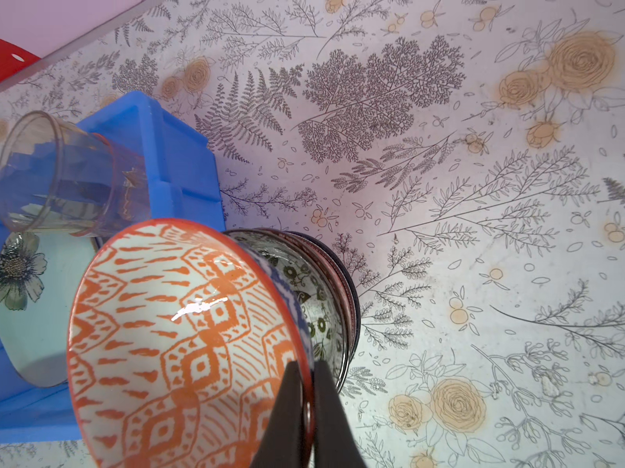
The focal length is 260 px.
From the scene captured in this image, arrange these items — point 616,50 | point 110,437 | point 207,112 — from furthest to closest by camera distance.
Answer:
1. point 207,112
2. point 616,50
3. point 110,437

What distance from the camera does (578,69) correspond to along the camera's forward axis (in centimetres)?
20.2

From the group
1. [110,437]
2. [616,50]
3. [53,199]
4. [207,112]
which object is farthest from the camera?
[207,112]

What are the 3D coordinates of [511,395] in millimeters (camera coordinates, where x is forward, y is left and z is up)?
(206, -152, -115)

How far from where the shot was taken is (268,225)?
0.276 m

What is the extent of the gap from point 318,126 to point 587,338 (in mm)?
266

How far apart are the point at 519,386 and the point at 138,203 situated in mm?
338

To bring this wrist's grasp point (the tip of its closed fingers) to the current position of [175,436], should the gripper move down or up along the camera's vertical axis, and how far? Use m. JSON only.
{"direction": "down", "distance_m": 0.045}

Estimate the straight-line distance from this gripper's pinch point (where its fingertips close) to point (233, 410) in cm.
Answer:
7.1

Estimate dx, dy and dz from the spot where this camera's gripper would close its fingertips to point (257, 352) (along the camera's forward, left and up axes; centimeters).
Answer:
(4.9, 2.7, -1.2)

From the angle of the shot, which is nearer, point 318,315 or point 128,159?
point 318,315

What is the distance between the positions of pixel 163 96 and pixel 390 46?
10.89 inches

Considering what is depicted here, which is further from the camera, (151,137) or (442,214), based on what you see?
(442,214)

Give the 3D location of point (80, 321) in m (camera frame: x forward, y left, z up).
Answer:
(0.119, 0.106, -0.037)

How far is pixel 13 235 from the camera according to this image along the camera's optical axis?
33.2 centimetres

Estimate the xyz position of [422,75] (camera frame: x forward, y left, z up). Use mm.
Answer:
(236, -98, 134)

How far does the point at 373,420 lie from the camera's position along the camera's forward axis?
23.5cm

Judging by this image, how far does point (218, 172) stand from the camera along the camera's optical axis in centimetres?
29.7

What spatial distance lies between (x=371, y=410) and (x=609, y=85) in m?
0.303

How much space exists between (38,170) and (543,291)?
1.363 ft

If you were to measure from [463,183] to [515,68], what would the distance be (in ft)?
0.314

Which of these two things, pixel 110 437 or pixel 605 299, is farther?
pixel 605 299

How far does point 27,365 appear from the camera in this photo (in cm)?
31.7

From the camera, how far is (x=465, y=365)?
0.708 ft

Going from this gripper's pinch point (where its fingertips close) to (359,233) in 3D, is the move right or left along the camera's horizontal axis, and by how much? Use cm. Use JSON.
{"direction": "right", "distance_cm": 4.6}

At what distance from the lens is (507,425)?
8.09 inches

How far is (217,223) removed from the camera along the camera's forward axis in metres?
0.271
